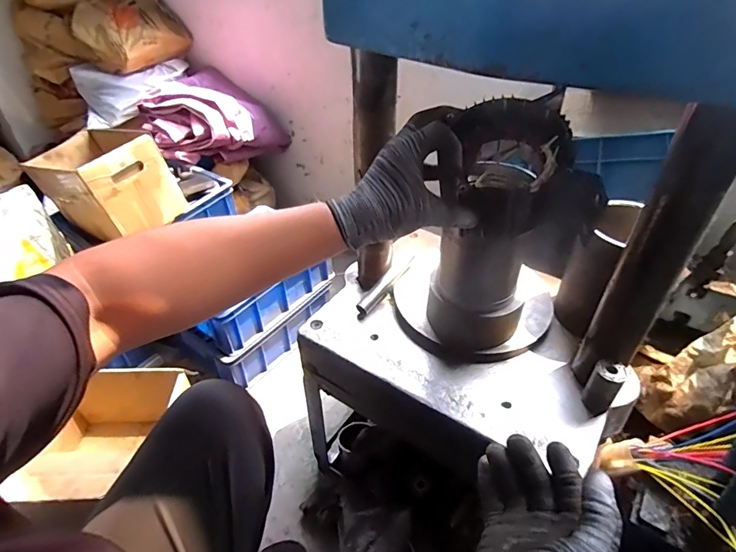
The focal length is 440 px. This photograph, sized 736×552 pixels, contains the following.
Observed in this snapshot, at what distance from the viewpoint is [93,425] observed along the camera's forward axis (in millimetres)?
1085

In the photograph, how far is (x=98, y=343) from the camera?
367mm

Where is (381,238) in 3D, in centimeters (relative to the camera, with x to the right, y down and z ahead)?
(1.4, -3.8, 44.5)

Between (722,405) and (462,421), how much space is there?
0.397 m

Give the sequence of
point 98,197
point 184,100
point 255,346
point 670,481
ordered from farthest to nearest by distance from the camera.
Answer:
point 184,100, point 255,346, point 98,197, point 670,481

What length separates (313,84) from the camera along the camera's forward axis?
1401 millimetres

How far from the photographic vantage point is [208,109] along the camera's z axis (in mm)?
1290

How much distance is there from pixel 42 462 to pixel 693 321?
128.2cm

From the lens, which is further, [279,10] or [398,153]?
[279,10]

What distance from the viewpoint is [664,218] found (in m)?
0.474

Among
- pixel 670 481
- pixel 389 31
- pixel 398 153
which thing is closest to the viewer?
pixel 398 153

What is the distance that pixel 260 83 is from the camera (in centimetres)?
152.2

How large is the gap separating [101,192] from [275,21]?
79.0 cm

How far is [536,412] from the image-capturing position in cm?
62.2

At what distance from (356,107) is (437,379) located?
0.415 meters

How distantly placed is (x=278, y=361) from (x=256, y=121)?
774mm

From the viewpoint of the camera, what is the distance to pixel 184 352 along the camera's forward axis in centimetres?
127.1

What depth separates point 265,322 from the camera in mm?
1132

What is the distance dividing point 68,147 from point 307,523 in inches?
42.83

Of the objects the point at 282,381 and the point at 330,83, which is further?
the point at 330,83

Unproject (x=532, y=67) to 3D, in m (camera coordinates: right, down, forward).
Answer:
(0.150, -0.190, 0.402)

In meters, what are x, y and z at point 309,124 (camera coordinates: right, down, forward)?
(-0.198, -0.514, 1.496)

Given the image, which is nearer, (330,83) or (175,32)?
(330,83)
